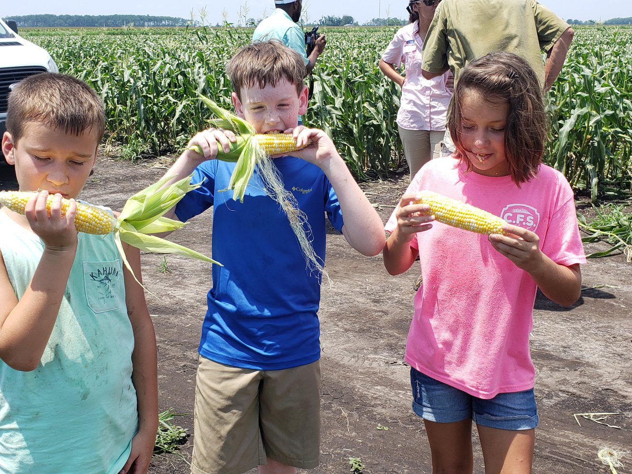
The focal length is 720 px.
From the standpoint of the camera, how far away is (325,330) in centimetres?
458

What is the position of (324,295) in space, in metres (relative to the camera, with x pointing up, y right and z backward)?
(-0.43, 0.06, -5.24)

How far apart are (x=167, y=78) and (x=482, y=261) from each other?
32.1ft

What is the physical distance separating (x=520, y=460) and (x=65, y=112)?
1.53 metres

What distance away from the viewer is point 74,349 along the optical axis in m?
1.74

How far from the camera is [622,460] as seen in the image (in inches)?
122

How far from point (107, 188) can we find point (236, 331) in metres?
7.09

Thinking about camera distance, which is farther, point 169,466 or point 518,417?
point 169,466

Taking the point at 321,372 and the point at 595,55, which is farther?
the point at 595,55

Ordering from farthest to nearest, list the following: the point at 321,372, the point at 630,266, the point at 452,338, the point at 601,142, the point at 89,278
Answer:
1. the point at 601,142
2. the point at 630,266
3. the point at 321,372
4. the point at 452,338
5. the point at 89,278

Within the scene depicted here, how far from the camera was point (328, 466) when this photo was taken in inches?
120

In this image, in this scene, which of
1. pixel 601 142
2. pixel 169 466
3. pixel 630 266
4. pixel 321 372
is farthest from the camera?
pixel 601 142

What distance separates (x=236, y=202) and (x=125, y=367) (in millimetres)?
626

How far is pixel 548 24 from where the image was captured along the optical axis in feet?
15.6

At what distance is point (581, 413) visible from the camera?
3.52m

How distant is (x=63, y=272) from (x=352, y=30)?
59.1 meters

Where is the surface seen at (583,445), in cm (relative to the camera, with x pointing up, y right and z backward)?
(-93, 120, -322)

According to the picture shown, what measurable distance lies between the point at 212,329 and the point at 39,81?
0.88 meters

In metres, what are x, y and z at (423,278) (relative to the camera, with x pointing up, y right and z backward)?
(-0.13, 0.33, -2.24)

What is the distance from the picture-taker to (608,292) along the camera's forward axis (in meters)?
5.29

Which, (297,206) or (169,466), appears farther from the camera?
(169,466)

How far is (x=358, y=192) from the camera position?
214cm

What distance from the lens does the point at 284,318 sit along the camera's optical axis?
85.5 inches
